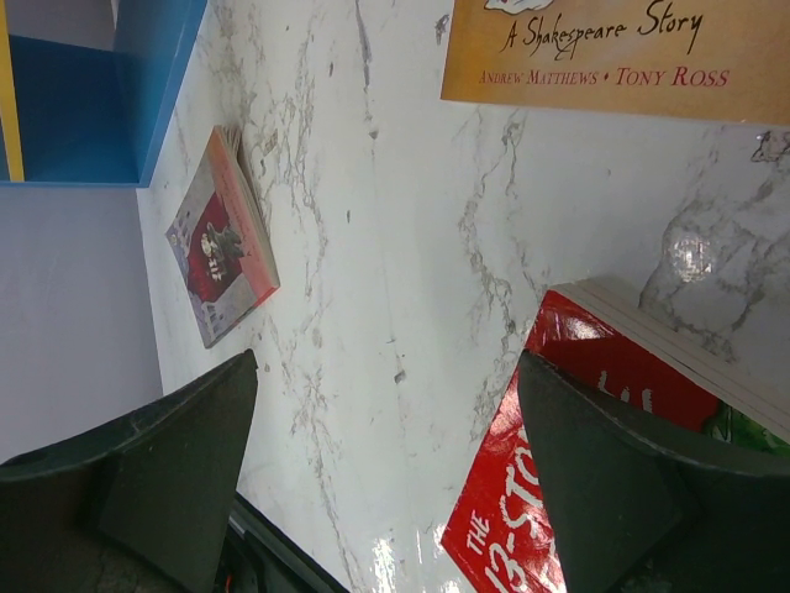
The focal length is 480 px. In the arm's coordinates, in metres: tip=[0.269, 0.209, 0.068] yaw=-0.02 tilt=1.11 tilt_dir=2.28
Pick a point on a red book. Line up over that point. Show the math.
Red book: at (621, 352)
Going straight down, the gripper lands at: (507, 340)
Offset right in the picture ~ 0.057 m
Offset up in the picture ~ 0.010 m (as if seen from straight overhead; perspective puts the point's pixel below the landing spot)
Picture right, in the arm's axes = (cos(yaw), sin(yaw)) = (cos(-0.02), sin(-0.02)) = (1.000, -0.020)
Picture up, in the arm's axes = (-sin(yaw), cos(yaw)) = (0.020, 1.000)
Move = offset right * picture right + offset up * picture up = 0.057 * (1.000, -0.020) + 0.010 * (0.020, 1.000) = (0.057, 0.009) m
Goal = tip + move = (0.269, 0.209) + (0.057, 0.009) = (0.326, 0.218) m
Distance to move = sqrt(0.057**2 + 0.009**2) = 0.058 m
Lined up to begin with (within 0.02 m)? 0.058 >= 0.02, so no
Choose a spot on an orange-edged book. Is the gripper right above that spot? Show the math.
Orange-edged book: at (217, 237)
Going straight down, the gripper lands at: (507, 340)
Offset right in the picture ~ -0.293 m
Offset up in the picture ~ 0.037 m
Picture right, in the arm's axes = (cos(yaw), sin(yaw)) = (cos(-0.02), sin(-0.02)) = (1.000, -0.020)
Picture up, in the arm's axes = (-sin(yaw), cos(yaw)) = (0.020, 1.000)
Move = offset right * picture right + offset up * picture up = -0.293 * (1.000, -0.020) + 0.037 * (0.020, 1.000) = (-0.292, 0.043) m
Goal = tip + move = (0.269, 0.209) + (-0.292, 0.043) = (-0.023, 0.252) m
Distance to move = sqrt((-0.292)**2 + 0.043**2) = 0.295 m
Lined up (within 0.02 m)? 0.295 >= 0.02, so no
